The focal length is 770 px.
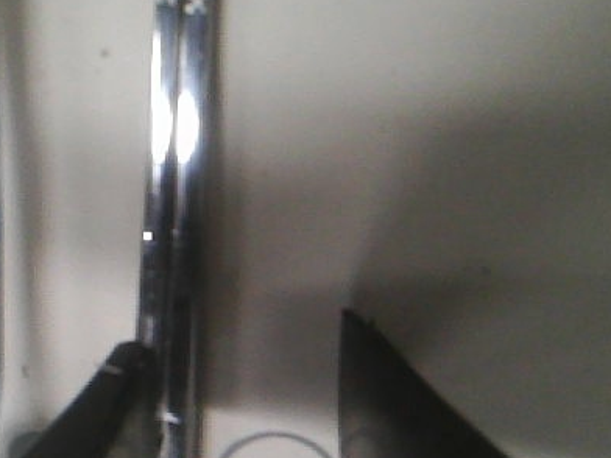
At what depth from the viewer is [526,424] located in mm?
130

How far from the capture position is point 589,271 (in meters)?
0.119

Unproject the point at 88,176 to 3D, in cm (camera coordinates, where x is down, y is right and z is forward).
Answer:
(-0.9, -3.7, 12.8)

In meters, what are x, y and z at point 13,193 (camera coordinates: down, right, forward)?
(-0.006, -0.051, 0.131)

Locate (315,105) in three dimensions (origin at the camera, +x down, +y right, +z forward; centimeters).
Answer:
(-1.9, 0.2, 11.6)

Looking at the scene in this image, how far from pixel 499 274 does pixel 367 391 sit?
3.4 centimetres

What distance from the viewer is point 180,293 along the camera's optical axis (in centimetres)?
12.9

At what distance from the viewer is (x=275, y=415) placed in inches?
5.47

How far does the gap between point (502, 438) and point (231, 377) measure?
0.046 m

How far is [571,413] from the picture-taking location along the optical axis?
0.420 ft

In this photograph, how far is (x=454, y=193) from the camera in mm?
118

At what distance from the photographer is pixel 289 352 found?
134 mm

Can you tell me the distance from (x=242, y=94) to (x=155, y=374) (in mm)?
45

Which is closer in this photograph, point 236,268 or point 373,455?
point 373,455

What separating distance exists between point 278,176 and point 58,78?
0.040m

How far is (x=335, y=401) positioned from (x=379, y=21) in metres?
0.065

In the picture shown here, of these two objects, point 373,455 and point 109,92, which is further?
point 109,92

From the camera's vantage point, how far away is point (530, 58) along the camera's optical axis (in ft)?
0.355

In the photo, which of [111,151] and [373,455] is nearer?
[373,455]

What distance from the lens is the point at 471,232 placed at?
0.392ft

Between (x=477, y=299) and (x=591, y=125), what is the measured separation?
3.1 centimetres
